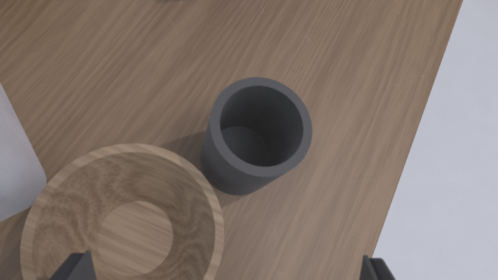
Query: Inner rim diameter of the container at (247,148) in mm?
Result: 43mm
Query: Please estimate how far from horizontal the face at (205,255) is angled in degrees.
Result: 63 deg
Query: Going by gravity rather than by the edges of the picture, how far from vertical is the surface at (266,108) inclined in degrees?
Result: 0 deg
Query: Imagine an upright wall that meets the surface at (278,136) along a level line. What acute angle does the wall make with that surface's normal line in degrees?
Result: 89 deg
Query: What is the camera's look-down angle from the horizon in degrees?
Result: 69 deg
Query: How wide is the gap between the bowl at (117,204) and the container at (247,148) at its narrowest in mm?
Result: 8mm
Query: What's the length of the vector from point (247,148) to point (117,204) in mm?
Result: 88mm
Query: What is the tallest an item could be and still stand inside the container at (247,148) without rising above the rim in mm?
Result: 62mm
